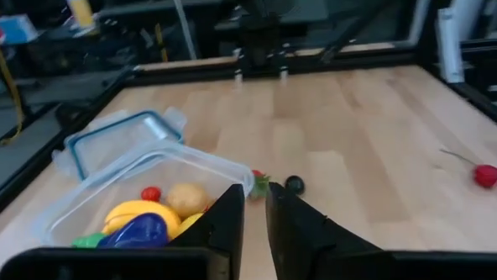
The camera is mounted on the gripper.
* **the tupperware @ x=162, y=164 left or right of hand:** left
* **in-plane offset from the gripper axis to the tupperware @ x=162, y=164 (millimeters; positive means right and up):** -114, -105
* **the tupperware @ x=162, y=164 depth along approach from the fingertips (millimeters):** 281
